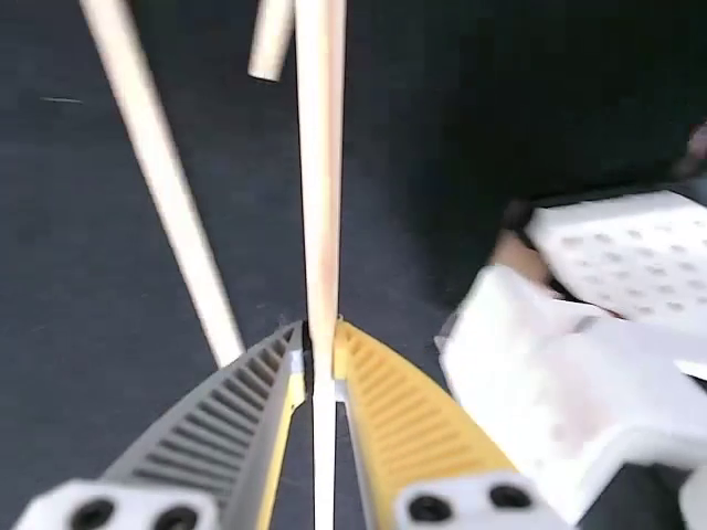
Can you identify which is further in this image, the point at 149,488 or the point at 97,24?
the point at 97,24

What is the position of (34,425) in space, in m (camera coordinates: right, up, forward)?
(-0.136, -0.074, 0.224)

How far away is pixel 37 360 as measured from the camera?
0.208 m

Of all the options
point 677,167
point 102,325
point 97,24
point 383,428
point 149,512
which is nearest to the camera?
point 149,512

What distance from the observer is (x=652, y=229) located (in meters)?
0.170

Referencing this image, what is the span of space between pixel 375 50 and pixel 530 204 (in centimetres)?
7.7

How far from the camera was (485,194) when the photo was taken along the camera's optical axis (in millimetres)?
178

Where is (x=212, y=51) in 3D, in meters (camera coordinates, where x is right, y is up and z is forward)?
(-0.040, 0.064, 0.155)

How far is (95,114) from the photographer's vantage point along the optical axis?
0.535ft

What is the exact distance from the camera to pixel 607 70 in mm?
160

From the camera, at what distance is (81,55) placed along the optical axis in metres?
0.155

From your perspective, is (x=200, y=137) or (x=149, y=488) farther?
(x=200, y=137)

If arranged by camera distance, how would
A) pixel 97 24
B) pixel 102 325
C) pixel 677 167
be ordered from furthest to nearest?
1. pixel 102 325
2. pixel 677 167
3. pixel 97 24

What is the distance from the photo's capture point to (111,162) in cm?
17.1

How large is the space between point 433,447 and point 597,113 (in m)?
0.132

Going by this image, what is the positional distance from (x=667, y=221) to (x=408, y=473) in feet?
0.455

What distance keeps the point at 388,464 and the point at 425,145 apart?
11.3cm

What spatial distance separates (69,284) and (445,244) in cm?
14.3

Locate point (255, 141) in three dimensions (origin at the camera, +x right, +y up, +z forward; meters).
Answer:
(-0.029, 0.039, 0.168)

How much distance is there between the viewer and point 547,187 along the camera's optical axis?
17.7cm

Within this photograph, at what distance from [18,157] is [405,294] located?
14.4cm

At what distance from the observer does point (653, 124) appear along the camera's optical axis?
0.552 feet

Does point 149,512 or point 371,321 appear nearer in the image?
point 149,512
